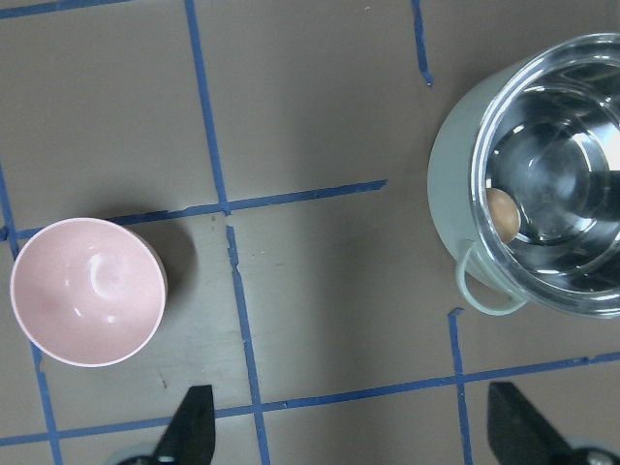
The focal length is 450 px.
From the camera, how far is the spot at pixel (111, 194)? In mm, please. A rough figure will do. 497 millimeters
what's the gap in depth from the spot at pixel (476, 138) to the spot at pixel (420, 201)
In mm, please. A rough figure will do. 131 millimeters
Estimate the camera's range to the spot at pixel (461, 101). In mm, please. A rough figure will do. 458 millimeters
Checking: how far is the spot at pixel (420, 201) from the spot at pixel (129, 64)? In mm, please. A rough figure will do. 355 millimeters
